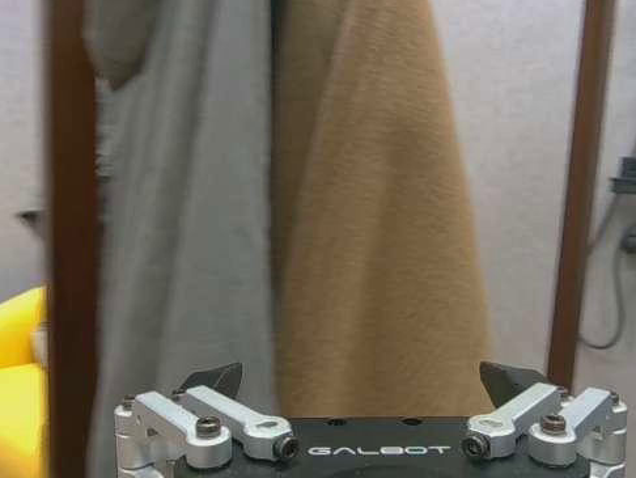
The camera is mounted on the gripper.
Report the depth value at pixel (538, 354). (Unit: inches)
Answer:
roughly 63.4 in
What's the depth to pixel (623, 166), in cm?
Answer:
roughly 138.0 cm
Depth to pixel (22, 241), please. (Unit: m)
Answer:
roughly 1.898 m
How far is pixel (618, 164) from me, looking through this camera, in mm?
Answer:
roughly 1482 mm
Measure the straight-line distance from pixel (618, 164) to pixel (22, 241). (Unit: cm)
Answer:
roughly 200.4 cm
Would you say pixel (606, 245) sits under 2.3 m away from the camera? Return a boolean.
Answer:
true
